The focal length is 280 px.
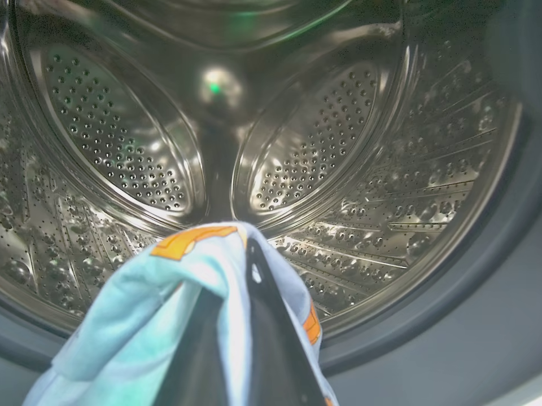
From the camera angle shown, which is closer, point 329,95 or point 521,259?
point 521,259

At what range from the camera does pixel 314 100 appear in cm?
36.5

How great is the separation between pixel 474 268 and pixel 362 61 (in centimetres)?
27.3

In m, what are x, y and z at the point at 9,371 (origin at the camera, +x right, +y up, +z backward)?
(-0.140, -0.092, -0.131)

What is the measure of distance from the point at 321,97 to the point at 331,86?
0.018 meters

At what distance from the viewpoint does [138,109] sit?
33.7 cm

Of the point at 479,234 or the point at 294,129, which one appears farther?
the point at 294,129

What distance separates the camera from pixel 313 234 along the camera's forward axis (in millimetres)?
428

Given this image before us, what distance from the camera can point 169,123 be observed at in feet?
1.153

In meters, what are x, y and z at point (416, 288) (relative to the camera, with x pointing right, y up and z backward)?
(0.100, -0.059, -0.197)

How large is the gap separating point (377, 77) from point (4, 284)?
1.370ft

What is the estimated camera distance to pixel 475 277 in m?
0.163

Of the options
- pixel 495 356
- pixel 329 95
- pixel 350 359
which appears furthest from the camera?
pixel 329 95

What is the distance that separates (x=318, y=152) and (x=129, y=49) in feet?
0.912

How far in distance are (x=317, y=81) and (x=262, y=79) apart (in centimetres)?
7.2

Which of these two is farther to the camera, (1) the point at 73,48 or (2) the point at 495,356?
(1) the point at 73,48

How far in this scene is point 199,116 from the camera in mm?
343

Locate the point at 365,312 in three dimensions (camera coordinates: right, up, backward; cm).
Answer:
(7.1, -8.3, -21.6)

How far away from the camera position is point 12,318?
0.483ft

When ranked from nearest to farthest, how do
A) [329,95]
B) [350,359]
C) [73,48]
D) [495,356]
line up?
[495,356] → [350,359] → [73,48] → [329,95]

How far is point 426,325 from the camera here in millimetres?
177

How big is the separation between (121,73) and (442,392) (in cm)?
40.3

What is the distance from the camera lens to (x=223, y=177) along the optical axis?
0.394 m
